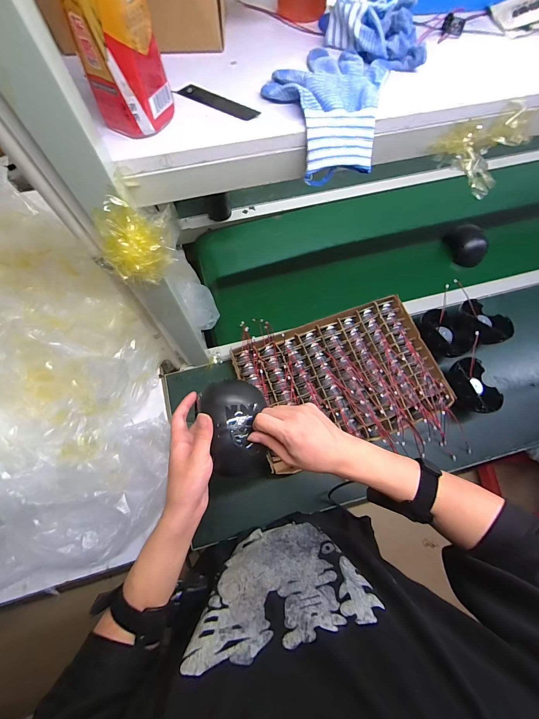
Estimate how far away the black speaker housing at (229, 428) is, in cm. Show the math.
Opposite edges: (232, 379), (232, 477)
Physical size ~ 13.0 cm
Apparent size = 477 - 379 = 98 px
Focal length ~ 300 px
Distance from the camera = focal length * physical size / apparent size = 300 * 13.0 / 98 = 39.8 cm
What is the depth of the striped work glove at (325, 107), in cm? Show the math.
Opposite edges: (322, 47), (322, 184)
Physical size ~ 16.1 cm
Apparent size = 184 - 47 = 137 px
Distance from the camera = focal length * physical size / apparent size = 300 * 16.1 / 137 = 35.3 cm
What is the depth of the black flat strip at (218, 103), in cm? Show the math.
Opposite edges: (181, 88), (256, 118)
Physical size ~ 9.0 cm
Apparent size = sqrt((256 - 181)**2 + (118 - 88)**2) = 81 px
Distance from the camera = focal length * physical size / apparent size = 300 * 9.0 / 81 = 33.3 cm
